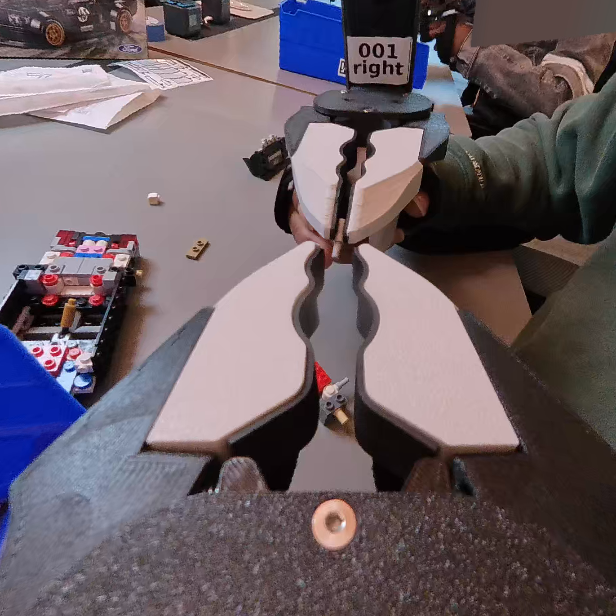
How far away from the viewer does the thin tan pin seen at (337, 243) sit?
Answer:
5.7 inches
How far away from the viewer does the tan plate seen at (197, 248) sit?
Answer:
11.8 inches
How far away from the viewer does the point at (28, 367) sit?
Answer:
5.1 inches
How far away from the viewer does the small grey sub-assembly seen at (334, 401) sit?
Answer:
8.7 inches
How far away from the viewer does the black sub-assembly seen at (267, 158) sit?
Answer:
15.3 inches
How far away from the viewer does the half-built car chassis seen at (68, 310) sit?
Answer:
8.7 inches
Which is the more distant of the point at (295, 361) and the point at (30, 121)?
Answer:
the point at (30, 121)
